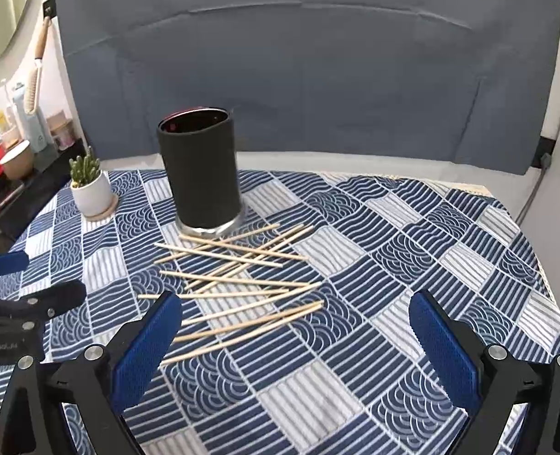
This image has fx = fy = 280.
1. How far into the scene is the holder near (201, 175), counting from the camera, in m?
About 0.346m.
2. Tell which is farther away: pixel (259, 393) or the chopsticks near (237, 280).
The chopsticks near (237, 280).
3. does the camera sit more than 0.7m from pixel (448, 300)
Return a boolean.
False
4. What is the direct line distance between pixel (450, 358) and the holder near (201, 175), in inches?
About 13.1in.
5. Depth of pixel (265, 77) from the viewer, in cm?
About 47.2cm.
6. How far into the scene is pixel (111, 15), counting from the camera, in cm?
About 38.4cm.
